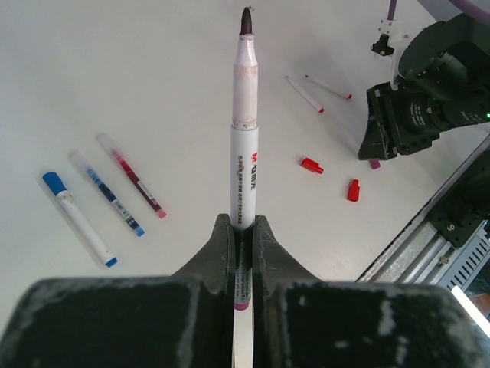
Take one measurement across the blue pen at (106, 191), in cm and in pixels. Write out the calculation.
Physical size: about 14.8 cm
Endpoints: (72, 153), (143, 234)
Apparent size = sqrt((143 - 72)^2 + (234 - 153)^2) = 108 px
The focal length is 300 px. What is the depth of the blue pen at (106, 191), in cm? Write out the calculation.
Distance = focal length * physical size / apparent size = 300 * 14.8 / 108 = 41.1 cm
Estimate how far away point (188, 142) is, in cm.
43.5
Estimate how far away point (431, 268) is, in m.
0.46
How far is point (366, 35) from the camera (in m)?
0.56
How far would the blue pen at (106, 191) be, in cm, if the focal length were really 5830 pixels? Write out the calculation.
Distance = focal length * physical size / apparent size = 5830 * 14.8 / 108 = 798.9 cm
